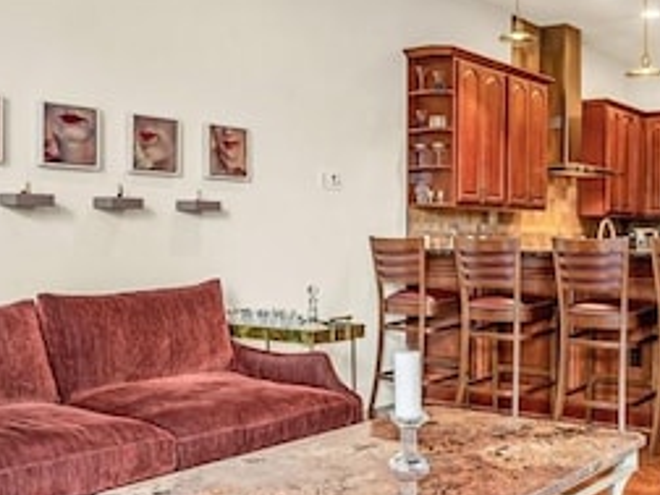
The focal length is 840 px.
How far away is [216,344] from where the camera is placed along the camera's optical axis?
409 cm

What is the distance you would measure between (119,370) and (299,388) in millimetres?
760

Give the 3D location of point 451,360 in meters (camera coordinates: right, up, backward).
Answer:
(0.80, -0.73, -5.40)

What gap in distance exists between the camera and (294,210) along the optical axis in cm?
514

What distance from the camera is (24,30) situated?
12.9 ft

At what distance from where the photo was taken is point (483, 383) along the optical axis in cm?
532

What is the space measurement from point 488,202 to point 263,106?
2052mm

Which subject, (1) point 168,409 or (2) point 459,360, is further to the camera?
(2) point 459,360

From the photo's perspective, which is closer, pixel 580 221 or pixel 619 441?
pixel 619 441

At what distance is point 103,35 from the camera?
4213mm

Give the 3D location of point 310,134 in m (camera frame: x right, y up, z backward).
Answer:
(-0.10, 0.69, -5.24)

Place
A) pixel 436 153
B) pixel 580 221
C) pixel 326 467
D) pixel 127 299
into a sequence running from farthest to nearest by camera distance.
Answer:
pixel 580 221
pixel 436 153
pixel 127 299
pixel 326 467

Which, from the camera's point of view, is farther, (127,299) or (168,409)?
(127,299)

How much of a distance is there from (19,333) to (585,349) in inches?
126

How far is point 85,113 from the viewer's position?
4126 millimetres

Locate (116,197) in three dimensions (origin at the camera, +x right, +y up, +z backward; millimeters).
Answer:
(-1001, 238, -4251)

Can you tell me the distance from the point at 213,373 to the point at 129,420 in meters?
0.87

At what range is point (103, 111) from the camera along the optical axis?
4.22m

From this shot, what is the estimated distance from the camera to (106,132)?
4234mm

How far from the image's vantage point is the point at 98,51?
420 cm

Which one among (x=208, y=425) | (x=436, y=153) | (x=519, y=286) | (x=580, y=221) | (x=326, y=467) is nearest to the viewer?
(x=326, y=467)

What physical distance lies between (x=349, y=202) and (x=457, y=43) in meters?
1.78

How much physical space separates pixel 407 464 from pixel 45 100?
258 centimetres
